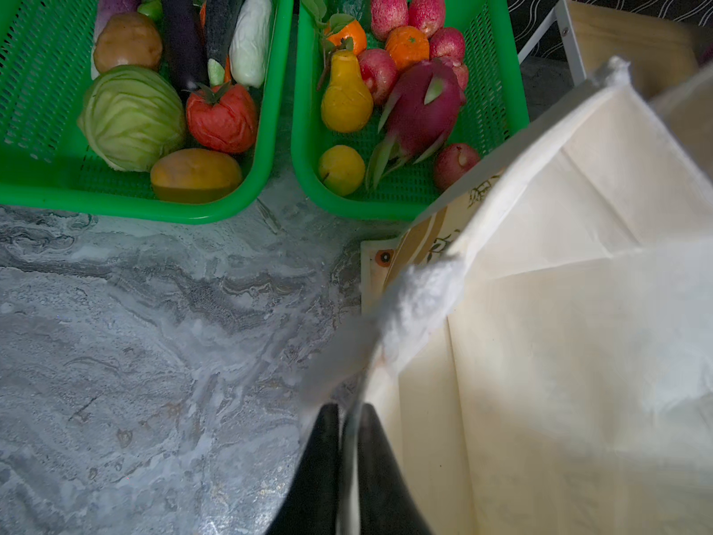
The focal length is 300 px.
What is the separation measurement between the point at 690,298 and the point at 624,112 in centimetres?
11.7

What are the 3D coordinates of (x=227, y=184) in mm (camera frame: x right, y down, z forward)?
(-134, -81, 303)

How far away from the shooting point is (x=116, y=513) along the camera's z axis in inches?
10.80

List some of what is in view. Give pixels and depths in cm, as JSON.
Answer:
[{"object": "green basket", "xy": [498, 92], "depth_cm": 36.4}]

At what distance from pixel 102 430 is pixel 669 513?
433mm

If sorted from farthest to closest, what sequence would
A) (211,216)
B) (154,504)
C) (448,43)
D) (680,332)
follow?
(448,43) > (154,504) > (211,216) > (680,332)

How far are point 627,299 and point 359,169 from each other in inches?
10.06

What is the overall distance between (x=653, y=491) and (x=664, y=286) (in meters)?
0.131

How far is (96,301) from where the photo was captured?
0.993 feet

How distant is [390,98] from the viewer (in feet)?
1.141

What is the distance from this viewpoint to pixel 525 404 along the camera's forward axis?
0.899 feet

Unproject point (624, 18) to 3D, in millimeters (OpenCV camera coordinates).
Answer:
(284, -246, 309)

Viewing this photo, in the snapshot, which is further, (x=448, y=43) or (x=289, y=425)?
(x=448, y=43)

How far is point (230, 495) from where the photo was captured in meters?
0.295

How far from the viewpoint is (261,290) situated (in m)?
0.338

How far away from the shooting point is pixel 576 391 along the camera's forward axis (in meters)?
0.229

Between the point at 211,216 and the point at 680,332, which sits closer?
the point at 680,332

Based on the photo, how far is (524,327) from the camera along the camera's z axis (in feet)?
0.848
